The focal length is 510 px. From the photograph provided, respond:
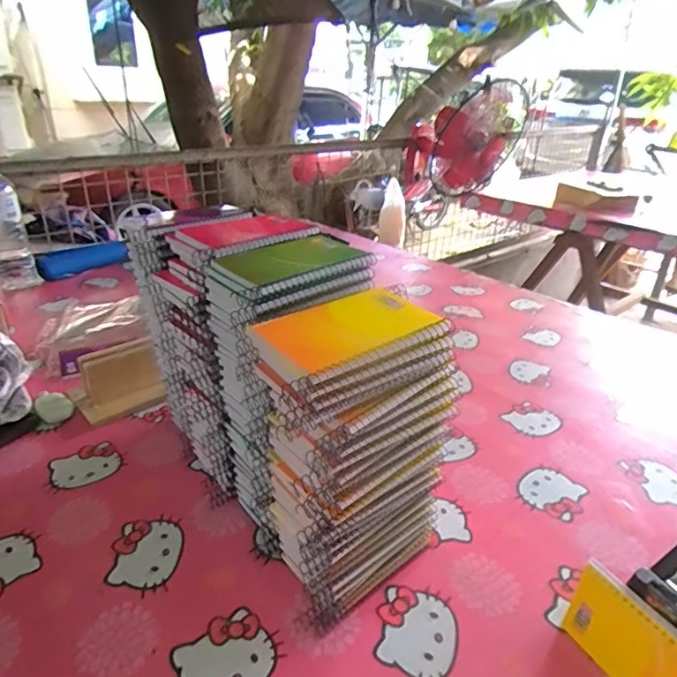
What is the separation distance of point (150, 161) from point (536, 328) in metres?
1.07

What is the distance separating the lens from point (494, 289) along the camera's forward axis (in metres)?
1.24

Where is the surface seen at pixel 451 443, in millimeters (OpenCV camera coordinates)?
(151, 140, 684)

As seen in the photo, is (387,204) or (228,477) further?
(387,204)

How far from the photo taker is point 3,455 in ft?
2.13

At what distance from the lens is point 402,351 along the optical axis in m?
0.37

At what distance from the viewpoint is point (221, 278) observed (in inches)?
18.29

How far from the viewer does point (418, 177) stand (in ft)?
6.95

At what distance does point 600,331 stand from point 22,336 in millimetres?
1112

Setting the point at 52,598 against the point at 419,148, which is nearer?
the point at 52,598

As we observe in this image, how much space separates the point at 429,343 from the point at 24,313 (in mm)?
940

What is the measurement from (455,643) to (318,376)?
0.29m

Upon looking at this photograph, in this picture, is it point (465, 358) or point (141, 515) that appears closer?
point (141, 515)

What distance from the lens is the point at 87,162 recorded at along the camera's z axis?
135.6cm

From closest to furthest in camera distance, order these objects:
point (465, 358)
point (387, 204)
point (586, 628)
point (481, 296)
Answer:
point (586, 628), point (465, 358), point (481, 296), point (387, 204)

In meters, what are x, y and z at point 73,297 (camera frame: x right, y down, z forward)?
(-0.564, -0.087, 1.098)

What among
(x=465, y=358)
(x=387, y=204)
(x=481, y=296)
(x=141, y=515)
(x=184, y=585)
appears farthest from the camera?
(x=387, y=204)

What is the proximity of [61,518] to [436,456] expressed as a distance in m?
0.41

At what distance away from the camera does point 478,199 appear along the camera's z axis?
2.29 m

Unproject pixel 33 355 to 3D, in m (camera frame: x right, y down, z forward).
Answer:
(-0.528, 0.029, 0.897)

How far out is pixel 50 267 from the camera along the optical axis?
1.18m

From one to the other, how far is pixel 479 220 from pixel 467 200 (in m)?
0.32

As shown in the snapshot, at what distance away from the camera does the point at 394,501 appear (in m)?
0.45
